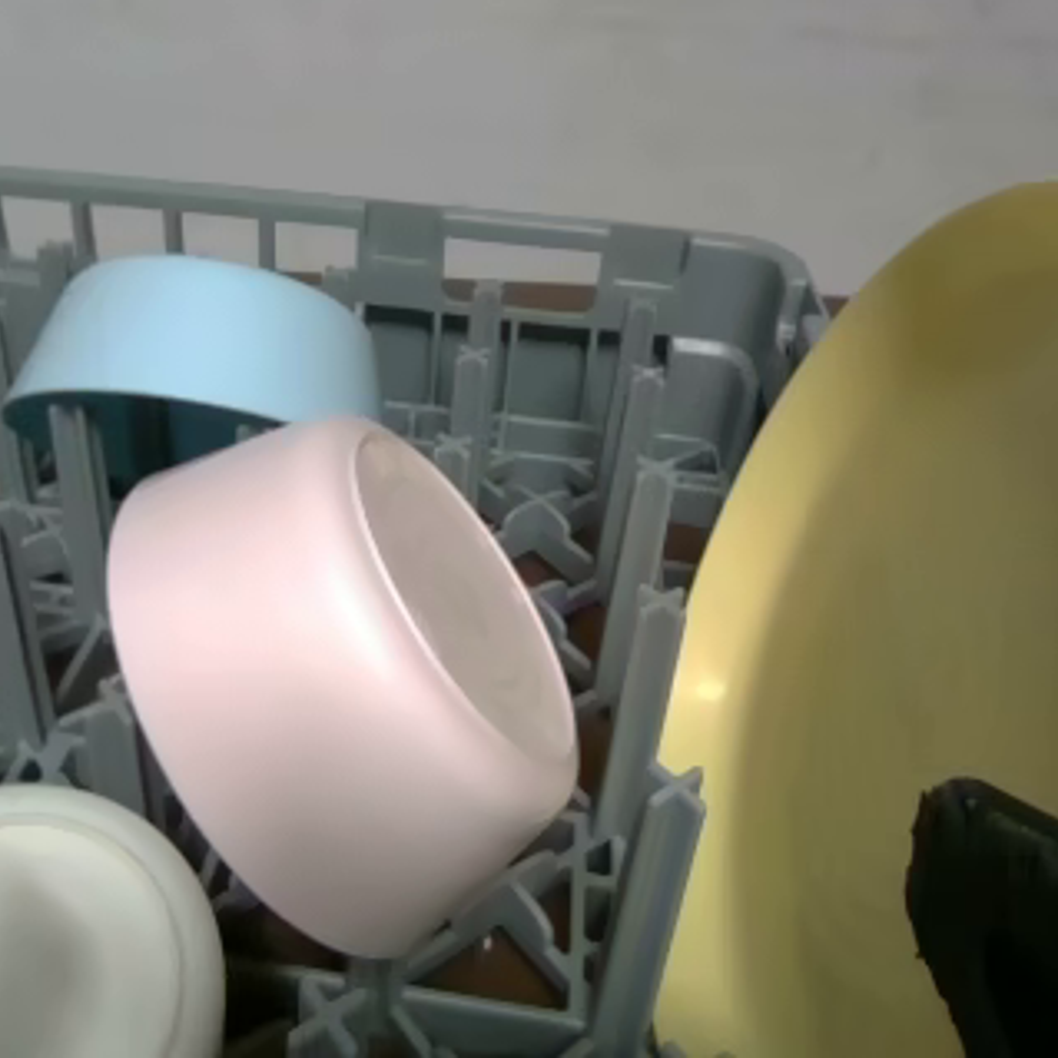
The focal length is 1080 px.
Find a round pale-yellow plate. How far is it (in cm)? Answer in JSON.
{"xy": [1019, 595], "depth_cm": 20.3}
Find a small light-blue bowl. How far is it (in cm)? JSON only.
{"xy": [200, 349], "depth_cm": 26.0}
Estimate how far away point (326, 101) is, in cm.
55.0
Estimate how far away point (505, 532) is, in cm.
37.0
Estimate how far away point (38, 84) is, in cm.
53.9
